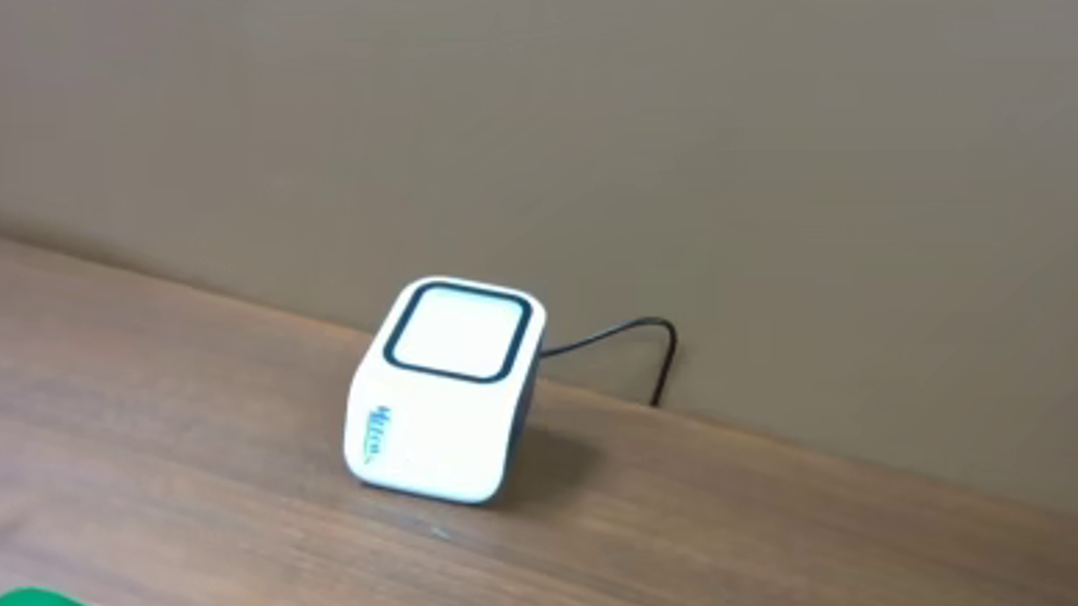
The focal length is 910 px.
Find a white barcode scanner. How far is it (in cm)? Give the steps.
Location: (448, 368)
Edges: (360, 369), (526, 405)
Size in the image = √((526 − 360)² + (405 − 369)²) = 170 px
Real size ≈ 9.2 cm
Depth = focal length × real size / size in the image = 910 × 9.2 / 170 = 49.2 cm
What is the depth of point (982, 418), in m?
0.60
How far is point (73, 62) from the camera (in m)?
0.69
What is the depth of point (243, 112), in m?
0.66
